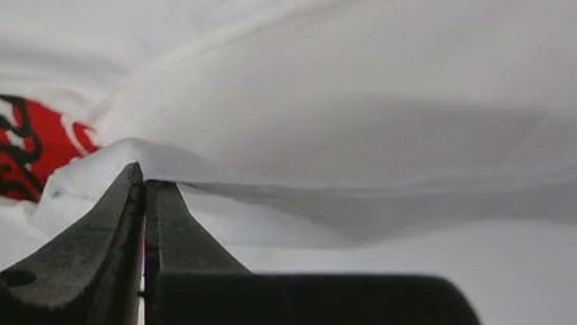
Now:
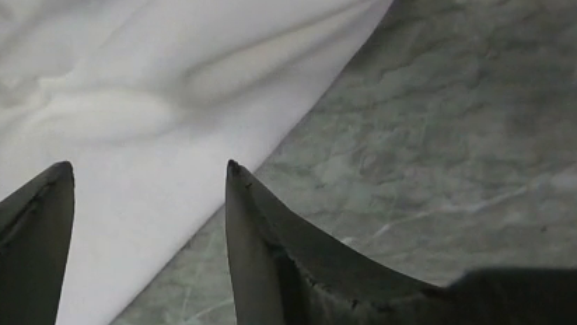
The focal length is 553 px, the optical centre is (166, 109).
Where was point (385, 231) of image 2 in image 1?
out of view
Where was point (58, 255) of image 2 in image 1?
on the gripper
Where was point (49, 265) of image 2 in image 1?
on the gripper
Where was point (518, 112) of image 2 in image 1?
out of view
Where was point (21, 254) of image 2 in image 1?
on the gripper
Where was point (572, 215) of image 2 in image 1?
out of view
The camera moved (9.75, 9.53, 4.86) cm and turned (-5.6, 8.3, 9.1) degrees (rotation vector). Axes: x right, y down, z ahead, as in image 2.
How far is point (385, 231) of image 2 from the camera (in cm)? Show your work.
In image 1: out of view, so can't triangulate
Depth by eye ≈ 20.3 cm
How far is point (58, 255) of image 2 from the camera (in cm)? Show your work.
In image 1: it moves with the camera, so can't triangulate
Depth by eye ≈ 12.9 cm
